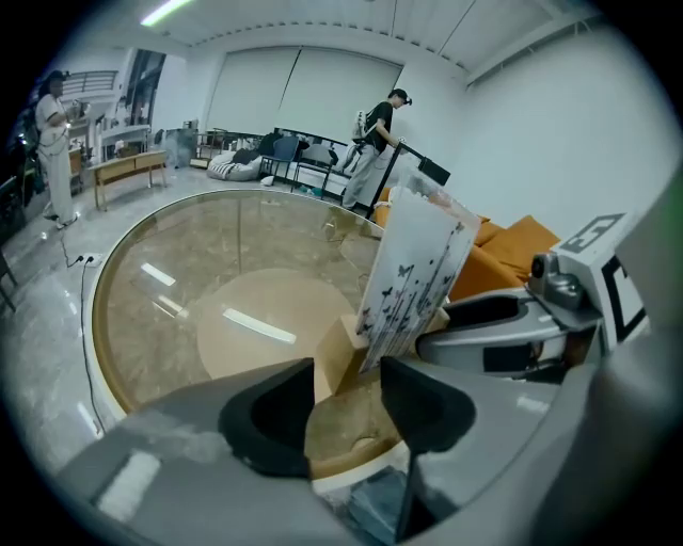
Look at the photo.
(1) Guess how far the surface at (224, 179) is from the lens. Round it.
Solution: Around 173 cm
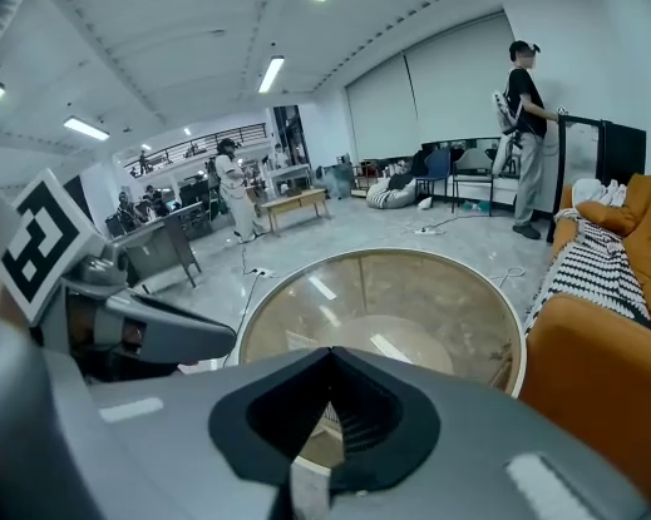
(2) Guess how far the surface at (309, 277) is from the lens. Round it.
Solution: Around 62 cm
